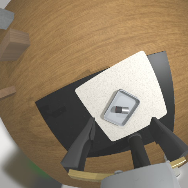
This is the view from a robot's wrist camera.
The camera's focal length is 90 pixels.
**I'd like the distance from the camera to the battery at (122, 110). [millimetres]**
Roughly 389 mm from the viewpoint.

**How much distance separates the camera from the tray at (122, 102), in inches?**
It's roughly 16.2 in from the lens.

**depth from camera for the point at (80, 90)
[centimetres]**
Roughly 43.2 cm from the viewpoint.

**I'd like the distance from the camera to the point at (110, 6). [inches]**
Roughly 30.0 in.

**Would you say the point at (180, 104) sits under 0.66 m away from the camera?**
nope

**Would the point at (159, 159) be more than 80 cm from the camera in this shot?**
yep

